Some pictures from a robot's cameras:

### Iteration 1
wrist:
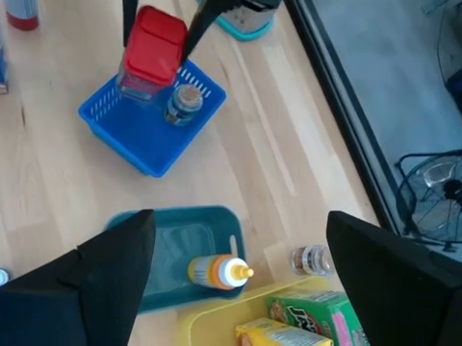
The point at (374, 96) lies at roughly 204.1 centimetres from the camera.

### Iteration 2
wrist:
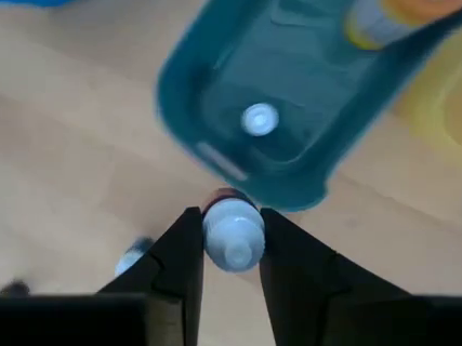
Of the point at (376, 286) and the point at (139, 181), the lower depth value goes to the point at (376, 286).
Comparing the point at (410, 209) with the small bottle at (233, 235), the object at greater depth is the point at (410, 209).
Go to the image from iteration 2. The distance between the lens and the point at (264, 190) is 18.9 centimetres.

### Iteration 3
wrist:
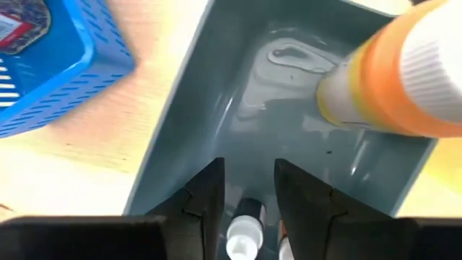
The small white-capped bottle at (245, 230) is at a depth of 10.9 centimetres.

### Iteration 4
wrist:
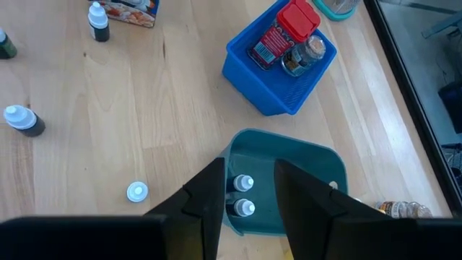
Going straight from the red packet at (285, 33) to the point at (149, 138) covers 20.4 centimetres.
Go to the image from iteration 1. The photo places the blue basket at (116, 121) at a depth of 39.0 centimetres.
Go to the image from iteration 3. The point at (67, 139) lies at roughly 17.4 centimetres from the camera.
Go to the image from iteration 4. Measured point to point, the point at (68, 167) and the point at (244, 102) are 21.4 centimetres apart.
